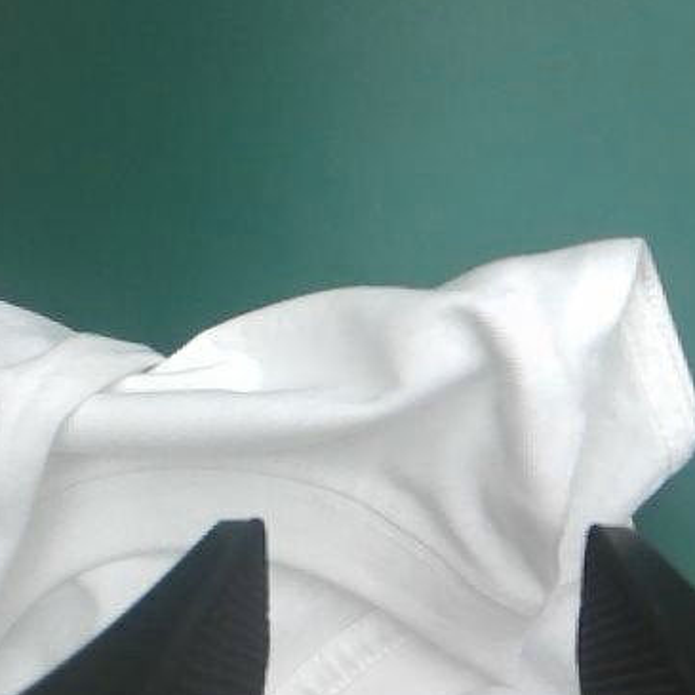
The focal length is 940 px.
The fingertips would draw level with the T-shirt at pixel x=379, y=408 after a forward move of 8.8 cm.
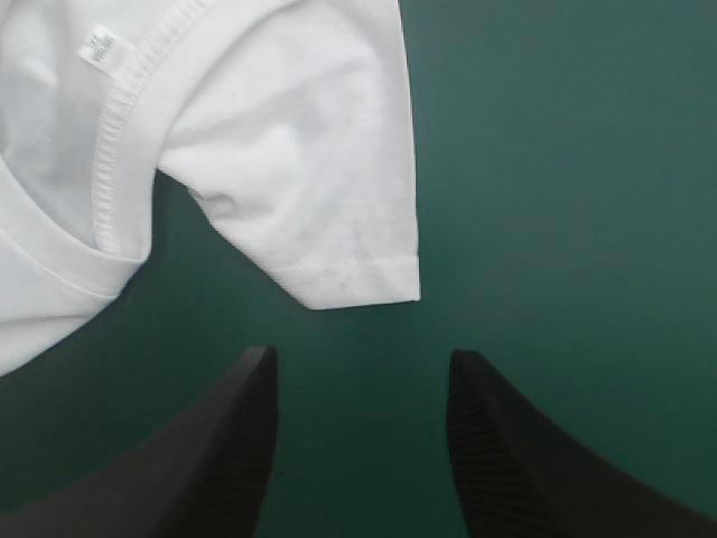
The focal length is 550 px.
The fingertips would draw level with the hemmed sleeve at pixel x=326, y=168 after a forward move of 13.5 cm.
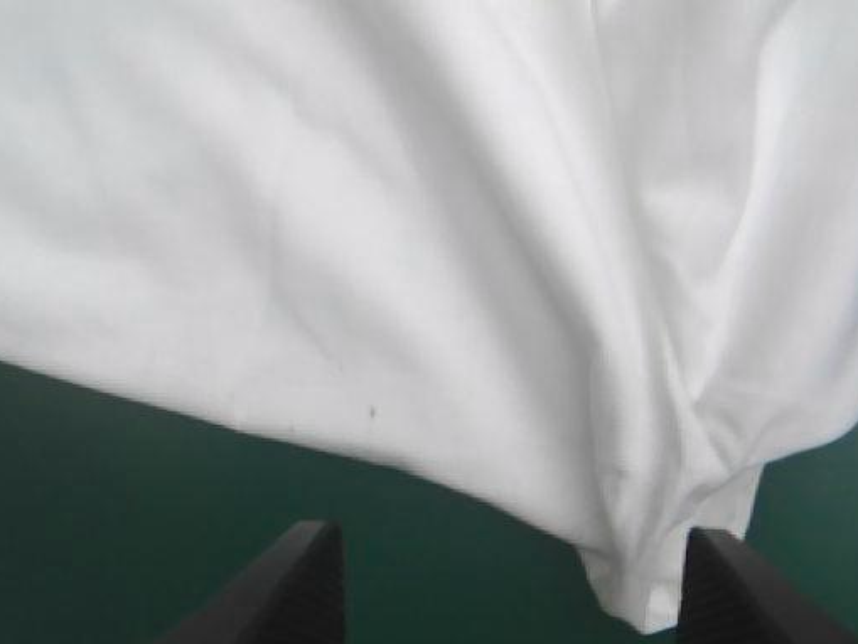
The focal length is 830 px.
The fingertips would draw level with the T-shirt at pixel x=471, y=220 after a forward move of 11.1 cm.
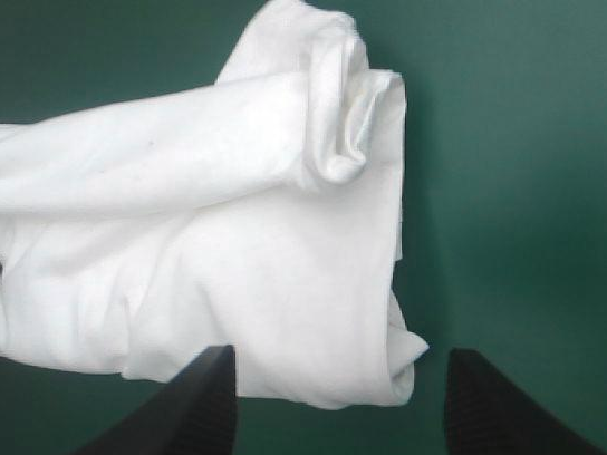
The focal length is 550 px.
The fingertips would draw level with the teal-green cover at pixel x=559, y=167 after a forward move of 9.8 cm.
